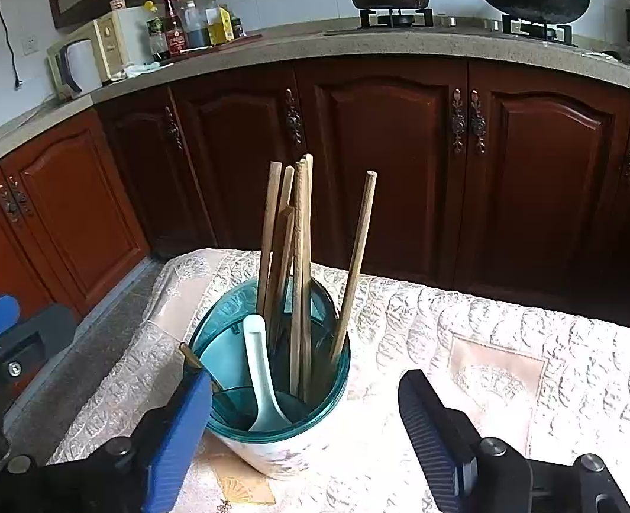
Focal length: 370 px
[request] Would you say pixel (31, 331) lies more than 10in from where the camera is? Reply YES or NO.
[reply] NO.
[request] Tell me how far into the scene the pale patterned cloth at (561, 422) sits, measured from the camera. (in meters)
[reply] Roughly 0.263m from the viewpoint.
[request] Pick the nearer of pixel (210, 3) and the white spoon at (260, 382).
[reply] Should be the white spoon at (260, 382).
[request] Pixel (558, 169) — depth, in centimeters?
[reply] About 68.8cm.
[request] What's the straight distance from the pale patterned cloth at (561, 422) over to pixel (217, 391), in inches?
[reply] Approximately 12.5in.
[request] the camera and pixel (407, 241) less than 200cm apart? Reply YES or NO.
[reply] YES.
